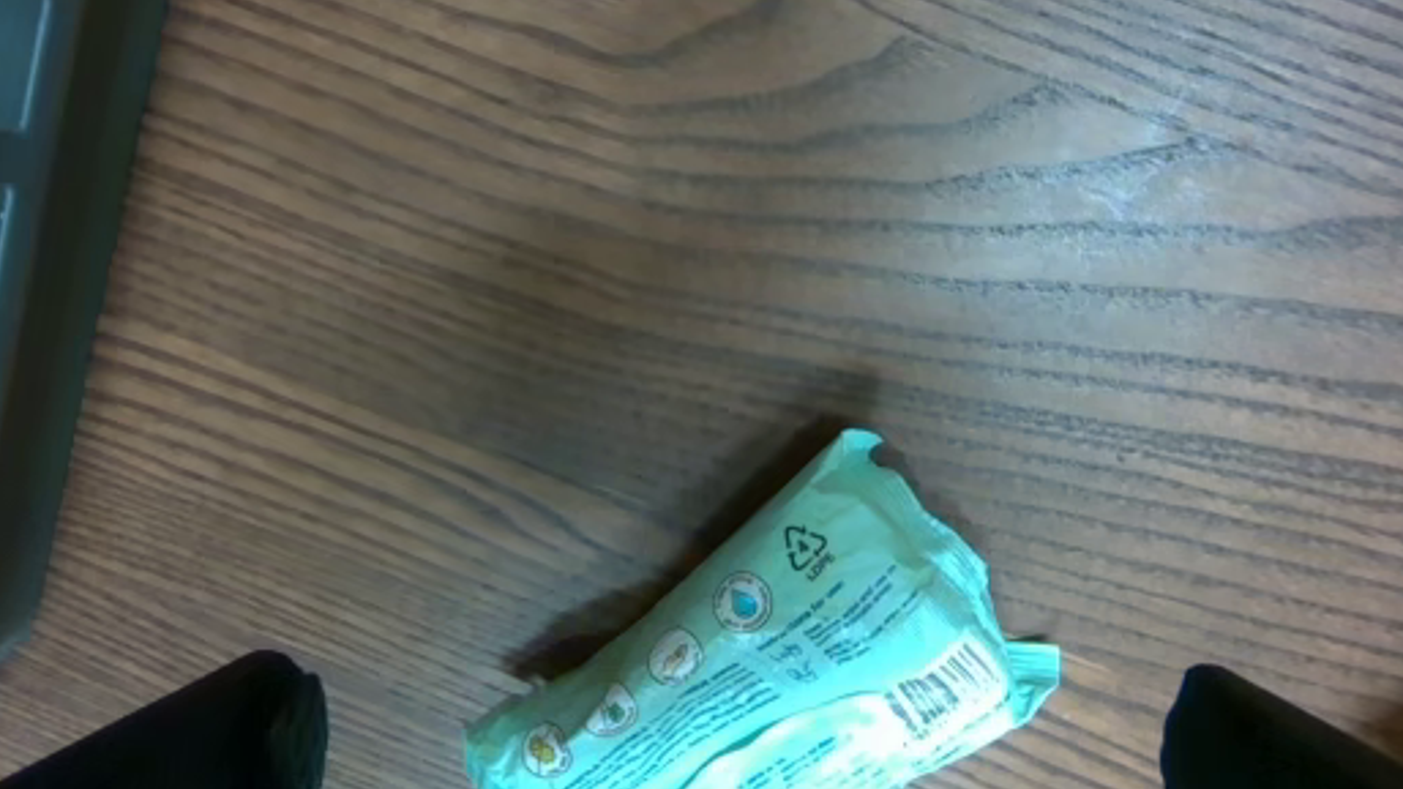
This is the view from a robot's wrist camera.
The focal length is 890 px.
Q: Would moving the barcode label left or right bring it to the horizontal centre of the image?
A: left
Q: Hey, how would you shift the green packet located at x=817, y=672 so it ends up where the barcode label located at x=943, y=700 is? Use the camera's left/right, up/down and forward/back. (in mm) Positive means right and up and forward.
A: [+28, -7, +4]
